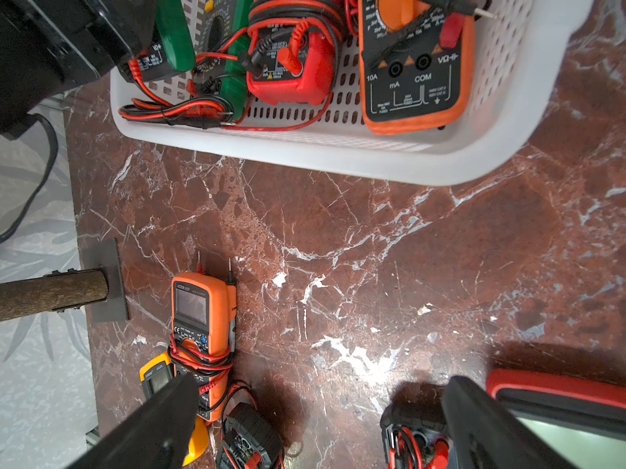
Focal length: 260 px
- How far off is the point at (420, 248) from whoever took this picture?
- Somewhere near 22.9 centimetres.
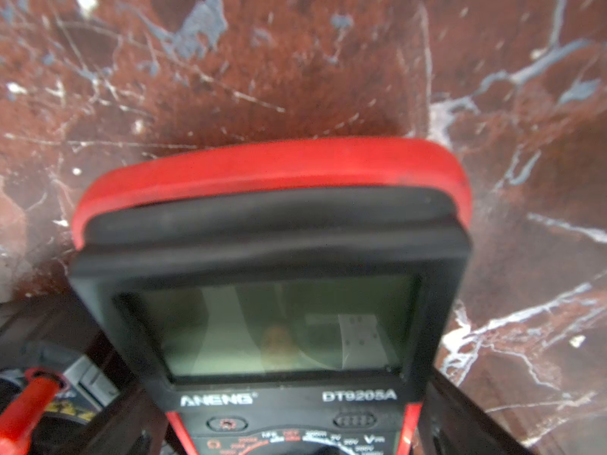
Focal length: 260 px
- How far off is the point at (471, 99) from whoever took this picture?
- Somewhere near 6.9 centimetres.
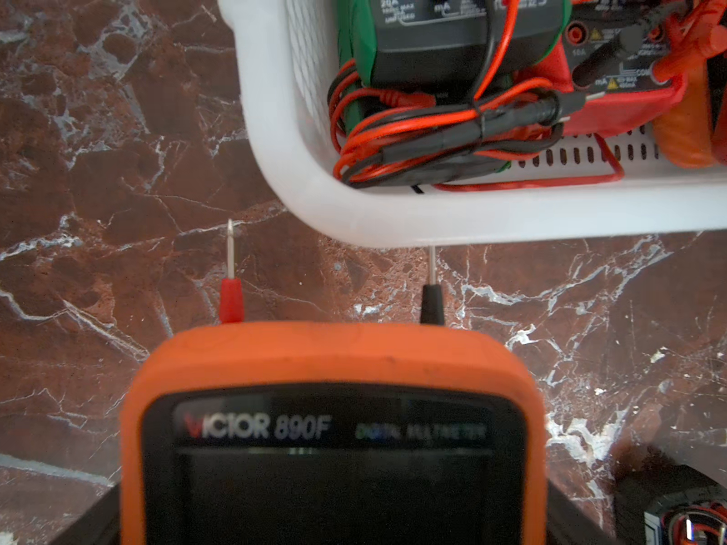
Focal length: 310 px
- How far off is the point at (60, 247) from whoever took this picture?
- Somewhere near 17.6 centimetres.
